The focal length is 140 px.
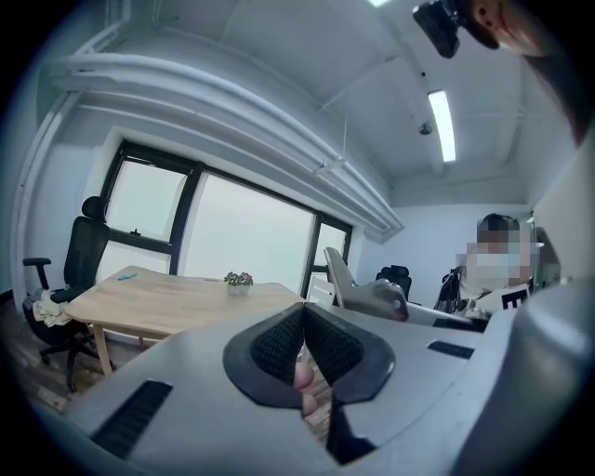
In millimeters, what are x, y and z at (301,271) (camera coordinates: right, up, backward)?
(38, -542, -2052)

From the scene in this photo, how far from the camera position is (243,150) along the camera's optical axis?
45.80 inches

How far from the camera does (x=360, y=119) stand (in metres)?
1.736

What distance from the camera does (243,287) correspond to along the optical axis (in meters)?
0.979

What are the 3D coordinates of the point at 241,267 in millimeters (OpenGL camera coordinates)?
(-670, -367, -1536)

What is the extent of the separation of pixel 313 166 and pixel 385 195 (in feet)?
7.842

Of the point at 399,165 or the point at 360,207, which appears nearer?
the point at 360,207

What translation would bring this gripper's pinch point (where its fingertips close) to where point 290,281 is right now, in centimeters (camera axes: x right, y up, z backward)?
(-13.1, -59.9, -183.6)

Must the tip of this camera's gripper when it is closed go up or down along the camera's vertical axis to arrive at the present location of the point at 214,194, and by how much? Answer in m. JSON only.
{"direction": "up", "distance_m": 0.493}

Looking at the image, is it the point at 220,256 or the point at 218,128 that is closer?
the point at 218,128

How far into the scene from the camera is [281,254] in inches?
72.41

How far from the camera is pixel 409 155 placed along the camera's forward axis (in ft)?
6.921

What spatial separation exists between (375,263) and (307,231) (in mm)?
1840

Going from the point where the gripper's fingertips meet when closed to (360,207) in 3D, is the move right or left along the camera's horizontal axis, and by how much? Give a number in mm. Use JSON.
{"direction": "right", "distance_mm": 1027}

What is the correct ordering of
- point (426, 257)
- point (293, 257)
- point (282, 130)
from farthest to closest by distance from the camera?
1. point (426, 257)
2. point (293, 257)
3. point (282, 130)

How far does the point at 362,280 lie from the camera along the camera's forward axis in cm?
250.7

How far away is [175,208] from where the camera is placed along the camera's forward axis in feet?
3.571

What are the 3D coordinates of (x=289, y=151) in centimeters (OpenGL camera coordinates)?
(-8.6, 76.7, -115.5)

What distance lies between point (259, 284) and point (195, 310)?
0.747 metres

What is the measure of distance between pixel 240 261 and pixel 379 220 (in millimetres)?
2638

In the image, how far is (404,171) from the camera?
2599 mm

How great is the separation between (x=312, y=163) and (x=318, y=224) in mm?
1003

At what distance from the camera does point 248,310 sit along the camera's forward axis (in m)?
0.720

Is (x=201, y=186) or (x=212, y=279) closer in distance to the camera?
(x=212, y=279)

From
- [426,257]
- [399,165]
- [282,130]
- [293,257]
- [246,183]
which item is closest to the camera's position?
[282,130]

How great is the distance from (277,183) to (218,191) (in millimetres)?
648

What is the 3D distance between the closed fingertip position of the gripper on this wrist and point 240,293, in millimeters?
1010
